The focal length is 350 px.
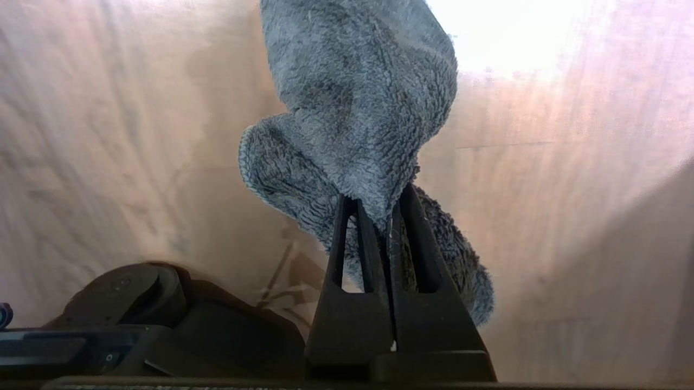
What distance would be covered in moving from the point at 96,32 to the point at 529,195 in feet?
1.97

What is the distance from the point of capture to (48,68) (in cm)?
42.4

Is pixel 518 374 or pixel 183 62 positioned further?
pixel 518 374

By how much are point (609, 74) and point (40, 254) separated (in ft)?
2.83

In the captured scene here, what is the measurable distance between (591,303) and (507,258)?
18.5 centimetres

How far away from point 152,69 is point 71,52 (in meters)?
0.10

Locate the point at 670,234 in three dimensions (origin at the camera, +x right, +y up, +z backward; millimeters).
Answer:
(494, -48, -526)

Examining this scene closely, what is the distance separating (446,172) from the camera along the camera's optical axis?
477mm

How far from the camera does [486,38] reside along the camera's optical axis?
0.40 meters

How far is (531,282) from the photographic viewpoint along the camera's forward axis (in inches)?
22.29

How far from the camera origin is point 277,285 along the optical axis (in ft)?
1.83

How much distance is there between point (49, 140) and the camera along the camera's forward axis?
1.526 feet

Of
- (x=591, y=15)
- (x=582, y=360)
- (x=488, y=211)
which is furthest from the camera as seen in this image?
(x=582, y=360)

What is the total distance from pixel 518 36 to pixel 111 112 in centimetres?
51.8

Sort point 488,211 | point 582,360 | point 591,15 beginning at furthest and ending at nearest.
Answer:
point 582,360 > point 488,211 > point 591,15

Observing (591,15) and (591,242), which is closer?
(591,15)

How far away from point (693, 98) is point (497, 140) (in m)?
0.26

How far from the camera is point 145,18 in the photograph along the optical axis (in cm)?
39.3

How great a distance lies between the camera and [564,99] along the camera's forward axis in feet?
1.43

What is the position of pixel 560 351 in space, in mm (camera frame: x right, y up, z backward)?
(388, -275, -634)

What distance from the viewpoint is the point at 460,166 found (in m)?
0.47

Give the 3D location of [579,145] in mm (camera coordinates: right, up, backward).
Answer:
(311, 77, -464)
